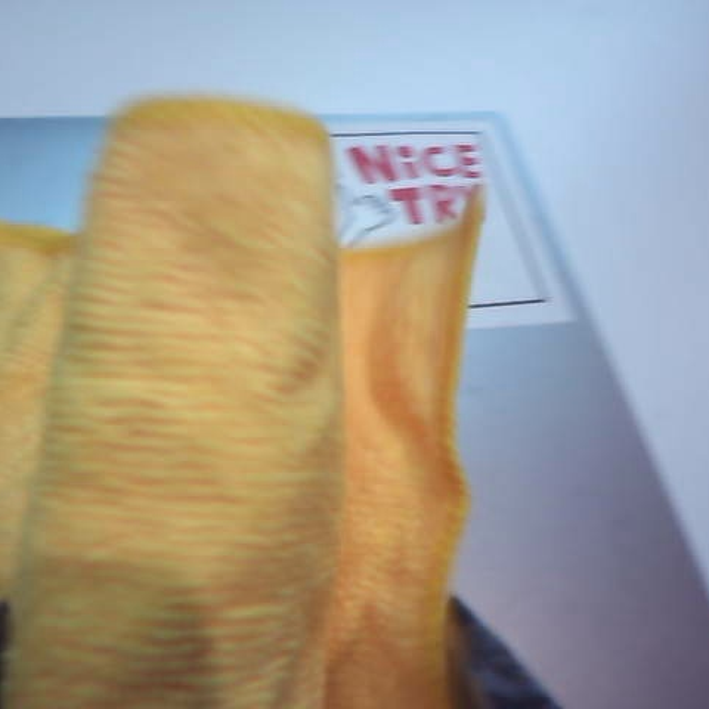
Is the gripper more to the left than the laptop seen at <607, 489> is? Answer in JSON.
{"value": true}
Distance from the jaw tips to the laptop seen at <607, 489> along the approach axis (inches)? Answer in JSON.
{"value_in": 3.2}
